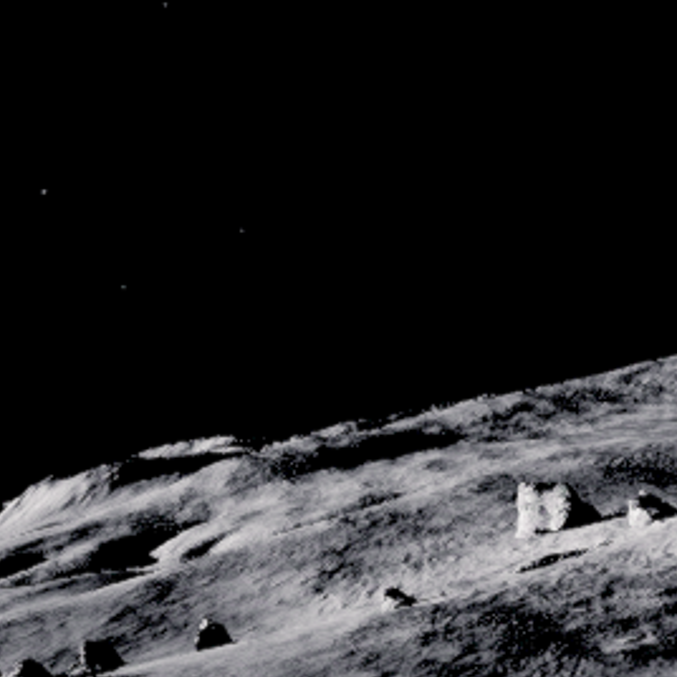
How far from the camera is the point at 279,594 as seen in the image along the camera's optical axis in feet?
229

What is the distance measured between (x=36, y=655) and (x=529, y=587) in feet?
149

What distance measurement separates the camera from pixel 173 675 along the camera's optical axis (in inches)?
896

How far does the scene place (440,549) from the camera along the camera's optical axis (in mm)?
75836

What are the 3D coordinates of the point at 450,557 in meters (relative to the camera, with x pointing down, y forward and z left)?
(19.62, 69.95, -9.35)

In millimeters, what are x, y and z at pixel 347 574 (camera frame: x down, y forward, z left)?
(22463, 72967, -684)

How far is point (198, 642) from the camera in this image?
41.5 meters

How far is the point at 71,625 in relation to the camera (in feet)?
228

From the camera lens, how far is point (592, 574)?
32768 millimetres

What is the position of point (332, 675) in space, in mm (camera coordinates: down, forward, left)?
(8851, 19841, 140)

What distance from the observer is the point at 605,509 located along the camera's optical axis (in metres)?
81.6

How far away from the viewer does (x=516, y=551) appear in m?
62.7

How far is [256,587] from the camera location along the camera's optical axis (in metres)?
74.2
